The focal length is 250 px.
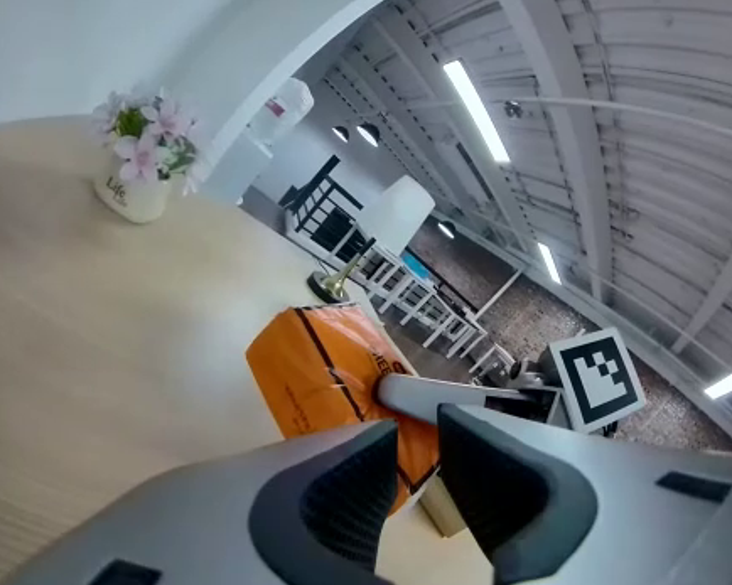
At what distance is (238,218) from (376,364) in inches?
25.88

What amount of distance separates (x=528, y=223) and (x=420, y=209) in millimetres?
4691

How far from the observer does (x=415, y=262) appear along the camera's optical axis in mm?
3660

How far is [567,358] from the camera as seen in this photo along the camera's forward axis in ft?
0.442

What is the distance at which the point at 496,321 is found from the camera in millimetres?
4291

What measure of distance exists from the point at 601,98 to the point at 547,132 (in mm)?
875

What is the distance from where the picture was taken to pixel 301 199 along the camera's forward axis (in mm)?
4133

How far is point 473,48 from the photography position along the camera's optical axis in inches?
71.23

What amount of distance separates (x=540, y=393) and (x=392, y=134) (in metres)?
5.364

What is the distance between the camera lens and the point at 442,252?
479.9 centimetres

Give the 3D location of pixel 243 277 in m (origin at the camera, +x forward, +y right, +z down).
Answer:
(0.487, -0.238, -0.028)

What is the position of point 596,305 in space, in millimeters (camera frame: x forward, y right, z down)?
(3334, 3977, 280)

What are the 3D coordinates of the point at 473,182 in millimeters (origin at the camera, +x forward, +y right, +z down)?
(4077, 1879, -2004)

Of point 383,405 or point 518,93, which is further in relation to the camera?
point 518,93

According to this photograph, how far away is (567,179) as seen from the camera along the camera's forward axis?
233.5 centimetres

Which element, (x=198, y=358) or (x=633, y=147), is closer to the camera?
(x=198, y=358)

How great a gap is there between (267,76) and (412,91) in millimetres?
3937

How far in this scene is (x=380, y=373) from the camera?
186 millimetres

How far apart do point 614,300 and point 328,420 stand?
532.2 centimetres

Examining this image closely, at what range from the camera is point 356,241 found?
12.363ft

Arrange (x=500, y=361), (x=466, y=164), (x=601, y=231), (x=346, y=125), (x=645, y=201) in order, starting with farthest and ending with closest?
(x=346, y=125) > (x=500, y=361) > (x=466, y=164) > (x=601, y=231) > (x=645, y=201)

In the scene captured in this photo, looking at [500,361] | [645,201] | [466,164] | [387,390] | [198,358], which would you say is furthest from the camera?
[500,361]

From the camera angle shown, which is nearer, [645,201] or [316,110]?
[645,201]
